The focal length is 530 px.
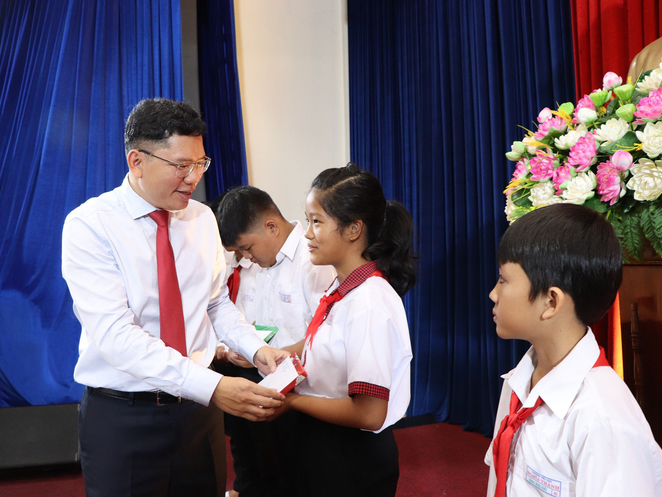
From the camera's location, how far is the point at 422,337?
13.1ft

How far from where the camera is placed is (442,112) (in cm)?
372

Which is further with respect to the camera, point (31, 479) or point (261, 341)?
point (31, 479)

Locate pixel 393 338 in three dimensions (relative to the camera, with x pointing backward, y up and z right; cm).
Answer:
(-143, -24, 17)

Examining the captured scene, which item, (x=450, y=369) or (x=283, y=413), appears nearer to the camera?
(x=283, y=413)

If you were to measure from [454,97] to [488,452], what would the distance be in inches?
115

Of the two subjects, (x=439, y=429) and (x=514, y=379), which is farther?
(x=439, y=429)

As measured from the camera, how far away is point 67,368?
3456 mm

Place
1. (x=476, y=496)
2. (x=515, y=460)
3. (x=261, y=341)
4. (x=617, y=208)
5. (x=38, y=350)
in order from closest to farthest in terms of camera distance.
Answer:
1. (x=515, y=460)
2. (x=617, y=208)
3. (x=261, y=341)
4. (x=476, y=496)
5. (x=38, y=350)

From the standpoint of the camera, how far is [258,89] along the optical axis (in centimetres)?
448

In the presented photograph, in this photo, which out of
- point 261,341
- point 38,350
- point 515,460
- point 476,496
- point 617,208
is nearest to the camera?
point 515,460

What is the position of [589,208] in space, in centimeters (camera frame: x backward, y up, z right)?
(-107, 8, 52)

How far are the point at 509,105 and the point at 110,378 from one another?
2.75 metres

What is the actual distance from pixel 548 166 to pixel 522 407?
73 centimetres

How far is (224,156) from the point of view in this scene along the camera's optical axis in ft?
13.4

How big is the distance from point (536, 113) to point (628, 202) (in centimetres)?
191

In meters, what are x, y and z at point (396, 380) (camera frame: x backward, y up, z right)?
(-1.50, -0.38, 0.19)

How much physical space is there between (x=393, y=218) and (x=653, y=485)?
3.20ft

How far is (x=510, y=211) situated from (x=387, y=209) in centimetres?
37

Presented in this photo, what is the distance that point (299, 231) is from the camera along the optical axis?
2.46m

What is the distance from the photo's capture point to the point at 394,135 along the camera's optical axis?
4.32 m

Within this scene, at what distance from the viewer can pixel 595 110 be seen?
147 cm

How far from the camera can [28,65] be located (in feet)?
11.1
